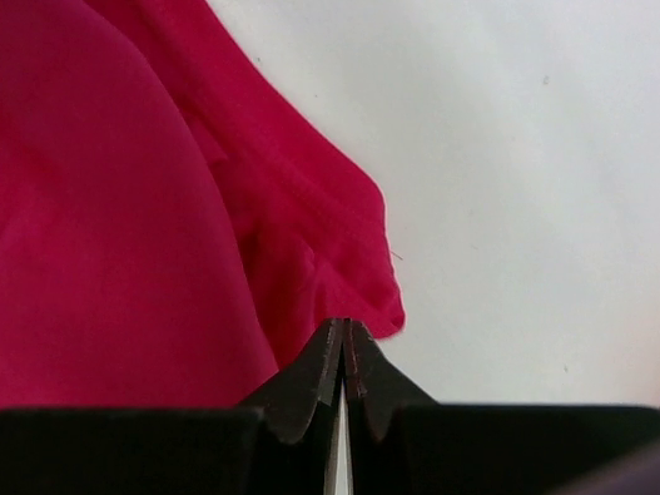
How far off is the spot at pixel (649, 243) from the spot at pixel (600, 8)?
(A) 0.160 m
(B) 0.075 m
(A) 0.160 m
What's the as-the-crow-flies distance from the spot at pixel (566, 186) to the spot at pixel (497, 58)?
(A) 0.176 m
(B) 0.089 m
(B) 0.089 m
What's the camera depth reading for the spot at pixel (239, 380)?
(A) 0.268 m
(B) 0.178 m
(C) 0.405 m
(B) 0.178 m
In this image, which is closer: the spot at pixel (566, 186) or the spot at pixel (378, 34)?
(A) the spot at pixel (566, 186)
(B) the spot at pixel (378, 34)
(B) the spot at pixel (378, 34)
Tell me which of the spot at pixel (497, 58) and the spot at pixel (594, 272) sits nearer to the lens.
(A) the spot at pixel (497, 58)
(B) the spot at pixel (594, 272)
(A) the spot at pixel (497, 58)
